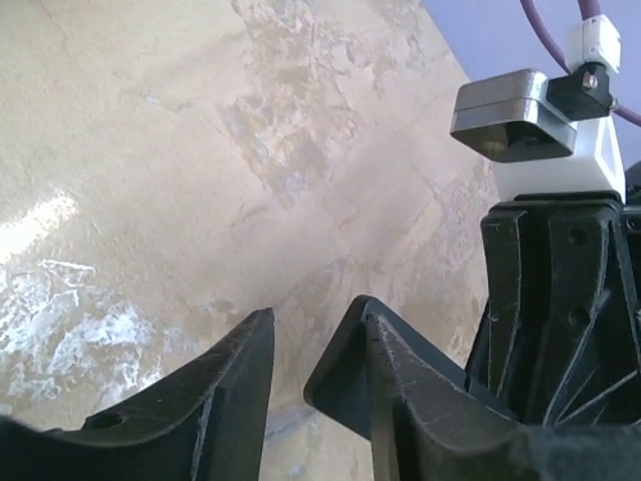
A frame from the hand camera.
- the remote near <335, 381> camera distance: 14.9 cm
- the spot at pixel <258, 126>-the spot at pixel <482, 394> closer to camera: the spot at pixel <482, 394>
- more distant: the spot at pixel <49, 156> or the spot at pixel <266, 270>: the spot at pixel <266, 270>
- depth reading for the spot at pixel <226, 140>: 33.5 cm
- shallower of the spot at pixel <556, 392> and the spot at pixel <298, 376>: the spot at pixel <556, 392>
